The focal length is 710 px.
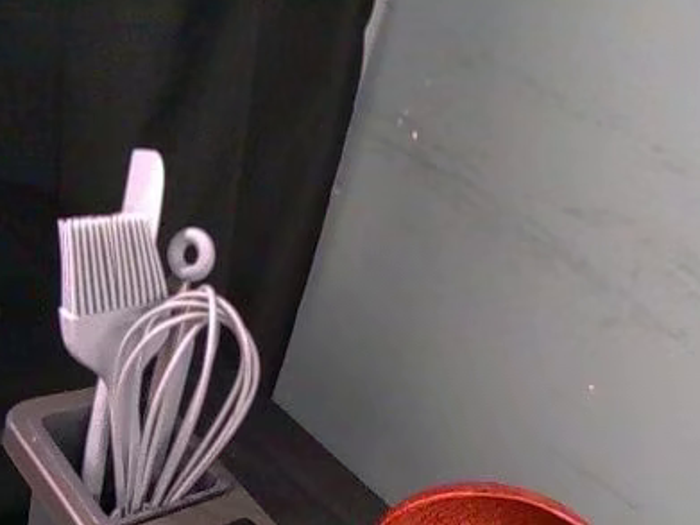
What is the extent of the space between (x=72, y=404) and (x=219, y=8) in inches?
24.39

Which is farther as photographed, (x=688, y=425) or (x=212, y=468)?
(x=688, y=425)

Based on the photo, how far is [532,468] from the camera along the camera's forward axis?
0.783 metres

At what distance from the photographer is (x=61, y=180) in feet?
2.738

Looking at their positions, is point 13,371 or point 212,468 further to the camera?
point 13,371

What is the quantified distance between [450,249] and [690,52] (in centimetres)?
33.1

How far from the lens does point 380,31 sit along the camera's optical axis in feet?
2.854

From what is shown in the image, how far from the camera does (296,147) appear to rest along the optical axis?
0.893 meters

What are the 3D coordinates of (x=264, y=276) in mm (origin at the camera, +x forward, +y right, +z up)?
(958, -112, -20)

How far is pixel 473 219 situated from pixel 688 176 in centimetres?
24.4

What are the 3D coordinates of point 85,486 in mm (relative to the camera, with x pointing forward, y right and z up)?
(251, -92, -78)

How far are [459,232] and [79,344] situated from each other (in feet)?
2.024

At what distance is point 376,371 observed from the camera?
3.053 feet

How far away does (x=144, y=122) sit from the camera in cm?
84.2

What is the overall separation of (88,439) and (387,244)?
64.2 centimetres

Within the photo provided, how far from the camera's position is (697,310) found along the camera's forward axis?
642 mm

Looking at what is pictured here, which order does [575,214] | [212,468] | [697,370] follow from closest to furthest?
[212,468], [697,370], [575,214]

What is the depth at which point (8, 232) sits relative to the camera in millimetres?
732

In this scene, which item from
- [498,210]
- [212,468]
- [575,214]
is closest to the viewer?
[212,468]

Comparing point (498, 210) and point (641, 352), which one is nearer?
point (641, 352)

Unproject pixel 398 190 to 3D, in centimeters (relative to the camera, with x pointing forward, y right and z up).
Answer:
(87.8, 6.1, 8.7)

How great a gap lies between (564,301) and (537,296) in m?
0.032

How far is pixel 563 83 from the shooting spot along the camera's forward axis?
0.717m
